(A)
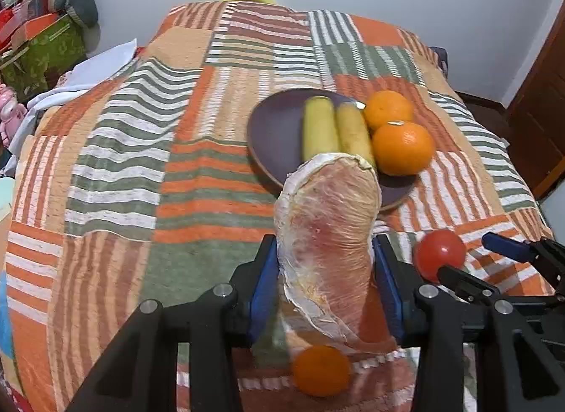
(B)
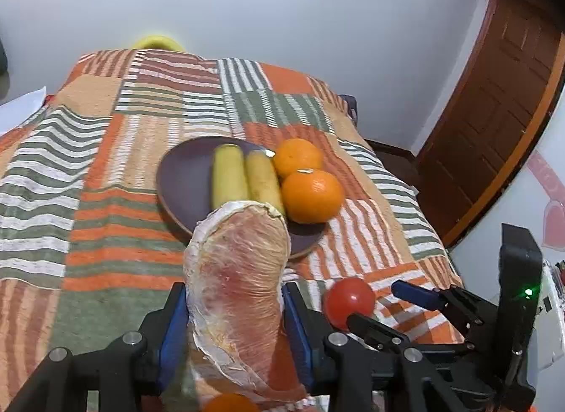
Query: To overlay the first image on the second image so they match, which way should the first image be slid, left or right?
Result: left
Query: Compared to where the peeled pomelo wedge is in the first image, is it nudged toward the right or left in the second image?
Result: left
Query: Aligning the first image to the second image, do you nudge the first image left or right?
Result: left
